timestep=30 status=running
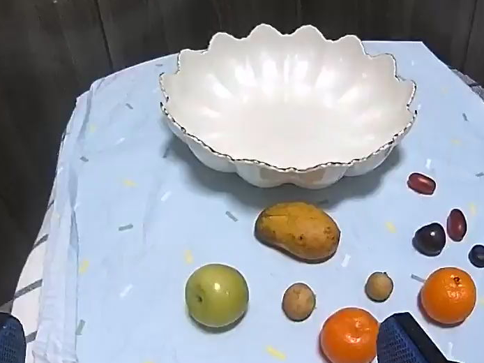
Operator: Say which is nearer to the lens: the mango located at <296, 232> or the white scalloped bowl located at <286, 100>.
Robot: the mango
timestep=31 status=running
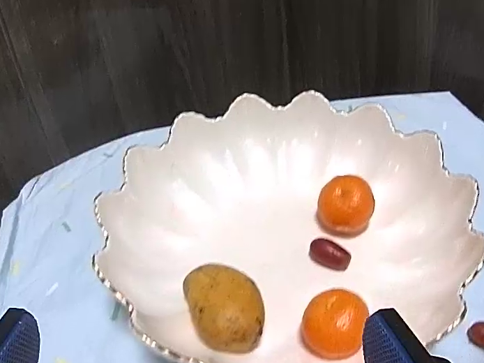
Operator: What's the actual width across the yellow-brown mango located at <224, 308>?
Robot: about 4.7 cm
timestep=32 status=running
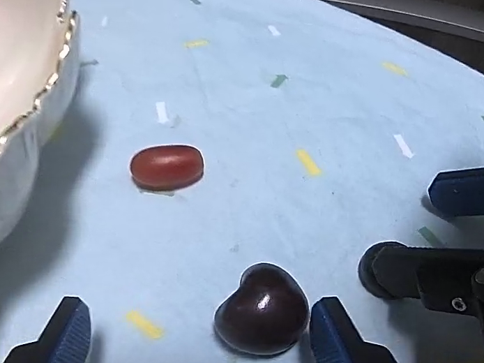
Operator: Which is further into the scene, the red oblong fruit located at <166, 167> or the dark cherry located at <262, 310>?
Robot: the red oblong fruit
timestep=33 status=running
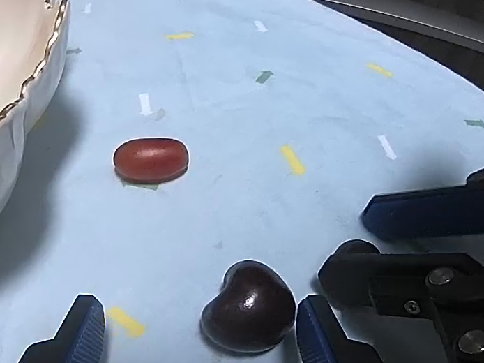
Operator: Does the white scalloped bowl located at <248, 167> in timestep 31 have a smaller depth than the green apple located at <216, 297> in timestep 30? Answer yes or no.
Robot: no
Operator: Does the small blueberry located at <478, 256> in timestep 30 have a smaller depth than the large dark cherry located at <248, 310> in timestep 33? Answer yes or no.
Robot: no
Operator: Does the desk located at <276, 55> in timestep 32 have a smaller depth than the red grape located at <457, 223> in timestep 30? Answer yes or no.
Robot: yes
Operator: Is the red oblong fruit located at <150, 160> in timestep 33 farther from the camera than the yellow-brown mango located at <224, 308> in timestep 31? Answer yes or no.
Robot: no
